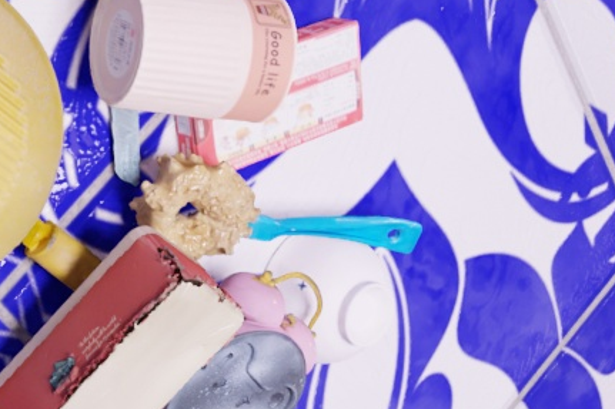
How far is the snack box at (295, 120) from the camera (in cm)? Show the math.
Edge pixels: (177, 137), (361, 61)
Real span ≈ 14.0 cm
Span in pixels = √((361 − 177)² + (137 − 61)²) = 199 px
Focal length ≈ 1310 px
Depth = focal length × real span ÷ span in pixels = 1310 × 14.0 ÷ 199 = 92.2 cm
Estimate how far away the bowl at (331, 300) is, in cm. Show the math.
Edge pixels: (266, 271), (389, 271)
Real span ≈ 9.4 cm
Span in pixels = 389 − 266 = 123 px
Depth = focal length × real span ÷ span in pixels = 1310 × 9.4 ÷ 123 = 100.1 cm
